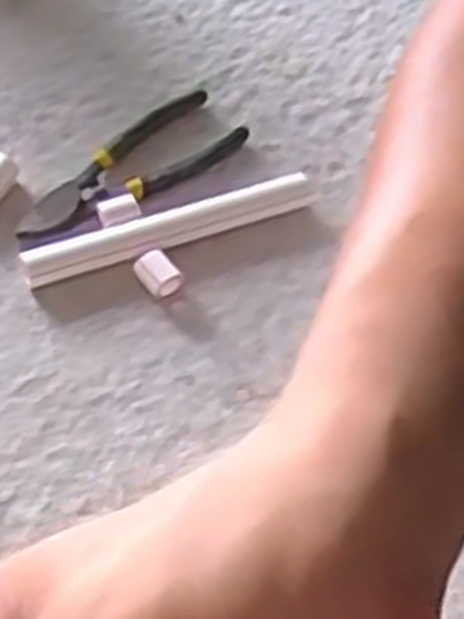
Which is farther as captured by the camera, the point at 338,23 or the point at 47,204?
the point at 338,23

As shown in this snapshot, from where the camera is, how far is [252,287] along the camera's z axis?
2.093 feet

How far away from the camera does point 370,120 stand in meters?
0.72

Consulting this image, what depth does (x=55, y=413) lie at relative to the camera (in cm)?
58.8

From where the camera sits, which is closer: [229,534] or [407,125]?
[229,534]

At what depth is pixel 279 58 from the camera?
751 millimetres

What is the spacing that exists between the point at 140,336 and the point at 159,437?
0.203 ft

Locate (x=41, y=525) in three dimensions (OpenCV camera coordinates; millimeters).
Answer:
(-95, 107, 552)

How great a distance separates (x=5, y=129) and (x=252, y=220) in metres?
0.17

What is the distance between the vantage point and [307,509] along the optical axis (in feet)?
0.74

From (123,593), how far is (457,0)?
0.769 feet

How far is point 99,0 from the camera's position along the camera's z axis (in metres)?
0.77

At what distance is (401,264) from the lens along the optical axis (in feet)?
0.95

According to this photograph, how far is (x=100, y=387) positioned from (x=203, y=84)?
240 mm

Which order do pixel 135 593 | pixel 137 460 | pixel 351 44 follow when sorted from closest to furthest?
pixel 135 593 < pixel 137 460 < pixel 351 44

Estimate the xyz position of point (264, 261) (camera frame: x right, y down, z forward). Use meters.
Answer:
(0.019, -0.028, 0.648)

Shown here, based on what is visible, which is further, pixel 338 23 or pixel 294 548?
pixel 338 23

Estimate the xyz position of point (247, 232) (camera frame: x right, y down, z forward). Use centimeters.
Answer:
(0.9, -4.6, 65.8)

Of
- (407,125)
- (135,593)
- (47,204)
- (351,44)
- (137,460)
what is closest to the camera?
(135,593)

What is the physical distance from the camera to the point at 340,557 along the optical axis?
0.23 meters

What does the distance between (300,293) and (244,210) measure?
6.1cm

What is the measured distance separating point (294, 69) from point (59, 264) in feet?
0.77

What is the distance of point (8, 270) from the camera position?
63.7 centimetres
